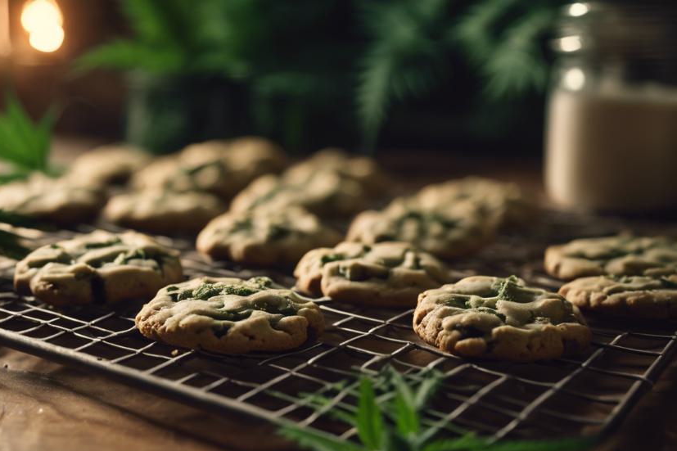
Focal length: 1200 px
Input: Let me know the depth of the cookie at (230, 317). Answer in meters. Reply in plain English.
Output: Measured from the camera, the cookie at (230, 317) is 0.463 m away.
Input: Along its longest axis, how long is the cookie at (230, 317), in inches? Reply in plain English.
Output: The overall length of the cookie at (230, 317) works out to 2.8 in.
